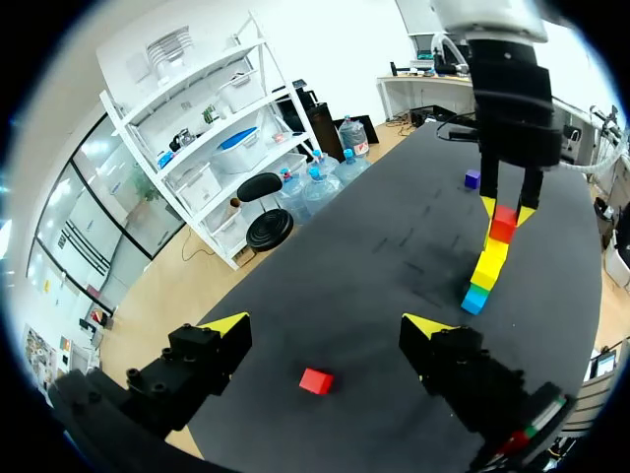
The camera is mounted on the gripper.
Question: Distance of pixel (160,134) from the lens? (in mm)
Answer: 1119 mm

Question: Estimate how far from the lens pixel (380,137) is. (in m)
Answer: 2.257 m

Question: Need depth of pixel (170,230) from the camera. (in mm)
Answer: 2708 mm

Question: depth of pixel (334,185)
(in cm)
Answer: 125.3 cm

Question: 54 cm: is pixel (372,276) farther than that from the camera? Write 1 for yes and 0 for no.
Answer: 0

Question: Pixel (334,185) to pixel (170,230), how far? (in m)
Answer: 2.960 m

